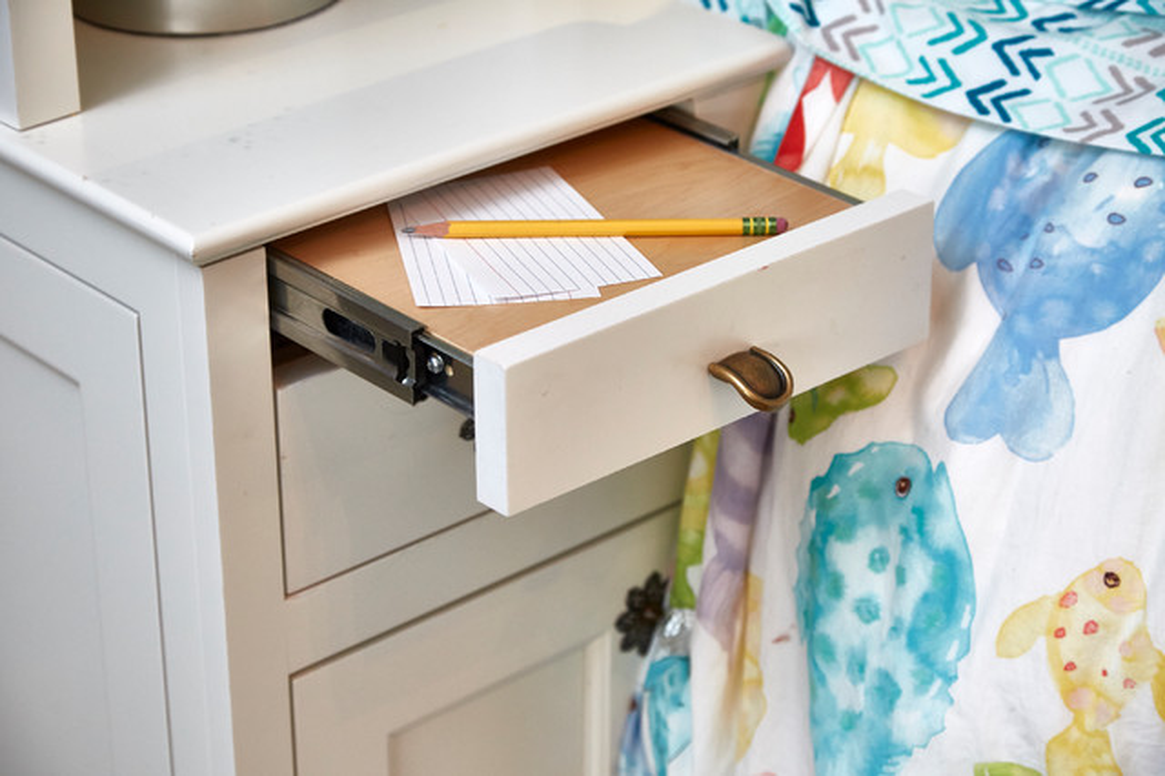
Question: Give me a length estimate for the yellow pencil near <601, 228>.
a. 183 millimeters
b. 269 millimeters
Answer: a.

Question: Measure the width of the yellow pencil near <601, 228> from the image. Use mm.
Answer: 7 millimeters.

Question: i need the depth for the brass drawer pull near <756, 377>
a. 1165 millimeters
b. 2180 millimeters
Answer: a.

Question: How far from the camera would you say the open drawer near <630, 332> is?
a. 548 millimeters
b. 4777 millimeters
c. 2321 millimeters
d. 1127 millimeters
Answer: d.

